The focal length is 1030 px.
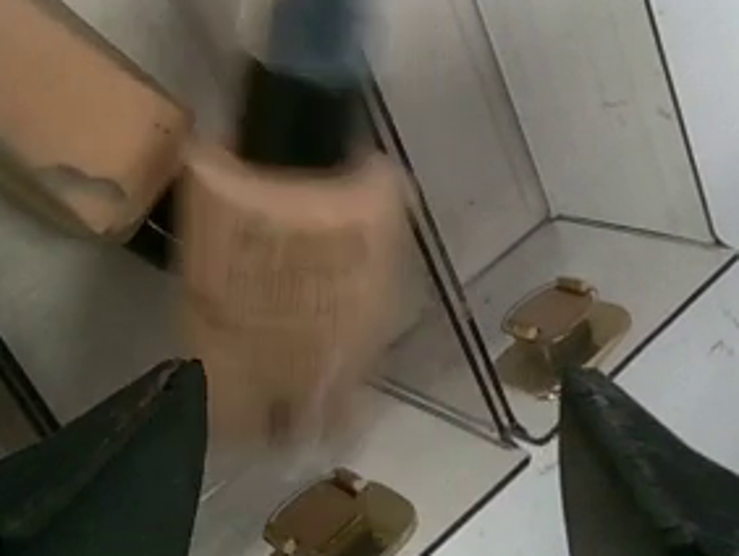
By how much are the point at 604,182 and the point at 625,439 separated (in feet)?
0.605

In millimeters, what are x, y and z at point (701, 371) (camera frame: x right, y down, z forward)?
(121, 34, 371)

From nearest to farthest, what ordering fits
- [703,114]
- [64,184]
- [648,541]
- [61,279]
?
1. [648,541]
2. [64,184]
3. [61,279]
4. [703,114]

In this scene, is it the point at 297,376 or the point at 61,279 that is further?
the point at 61,279

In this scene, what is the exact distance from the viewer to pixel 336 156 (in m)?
0.178

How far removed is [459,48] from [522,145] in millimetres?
37

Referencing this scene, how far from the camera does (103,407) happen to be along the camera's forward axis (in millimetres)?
124

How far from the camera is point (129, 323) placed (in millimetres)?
240

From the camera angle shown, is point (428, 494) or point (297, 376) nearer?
point (297, 376)

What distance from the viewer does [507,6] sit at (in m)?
0.272

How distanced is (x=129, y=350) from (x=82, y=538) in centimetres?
14.5

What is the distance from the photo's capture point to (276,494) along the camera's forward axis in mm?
251

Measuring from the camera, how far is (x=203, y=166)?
0.181 metres

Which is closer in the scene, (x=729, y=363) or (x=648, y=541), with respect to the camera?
(x=648, y=541)

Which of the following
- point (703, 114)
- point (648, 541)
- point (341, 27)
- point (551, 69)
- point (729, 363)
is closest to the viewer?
point (648, 541)

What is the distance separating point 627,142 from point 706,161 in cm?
10.0

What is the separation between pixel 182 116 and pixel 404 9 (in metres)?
0.089

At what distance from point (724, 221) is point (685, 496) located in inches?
11.55

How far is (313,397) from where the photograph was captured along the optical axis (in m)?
0.207

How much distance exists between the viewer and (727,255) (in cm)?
26.0

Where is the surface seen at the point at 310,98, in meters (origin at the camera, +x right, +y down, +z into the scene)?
(-0.010, -0.030, 0.171)

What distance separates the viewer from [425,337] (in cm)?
27.7

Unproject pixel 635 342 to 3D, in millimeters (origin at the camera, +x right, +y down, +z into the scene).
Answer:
(67, 16, 257)
